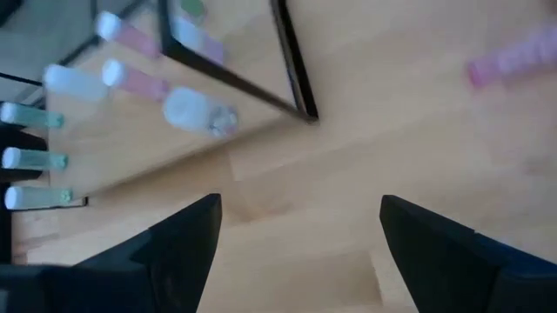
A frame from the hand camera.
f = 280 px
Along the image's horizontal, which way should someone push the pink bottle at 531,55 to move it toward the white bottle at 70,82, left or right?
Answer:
Left
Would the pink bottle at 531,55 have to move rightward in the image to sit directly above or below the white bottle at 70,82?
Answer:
No
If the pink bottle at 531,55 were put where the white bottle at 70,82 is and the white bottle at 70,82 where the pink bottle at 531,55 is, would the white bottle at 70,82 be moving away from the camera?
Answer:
No
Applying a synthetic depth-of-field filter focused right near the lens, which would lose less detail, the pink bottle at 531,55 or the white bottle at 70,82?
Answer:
The pink bottle
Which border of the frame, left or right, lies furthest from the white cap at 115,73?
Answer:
Right
